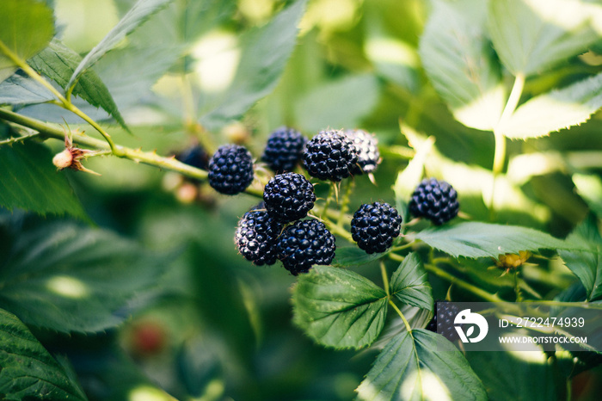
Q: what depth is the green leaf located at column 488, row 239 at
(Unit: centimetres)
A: 13.3 centimetres
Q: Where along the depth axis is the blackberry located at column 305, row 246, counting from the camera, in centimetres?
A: 12.9 centimetres
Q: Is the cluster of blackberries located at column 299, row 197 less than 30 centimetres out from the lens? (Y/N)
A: Y
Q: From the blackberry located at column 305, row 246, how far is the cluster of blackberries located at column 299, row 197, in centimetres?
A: 1.3 centimetres
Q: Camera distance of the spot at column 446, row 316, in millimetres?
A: 147 millimetres
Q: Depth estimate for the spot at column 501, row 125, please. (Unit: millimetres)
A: 160 millimetres
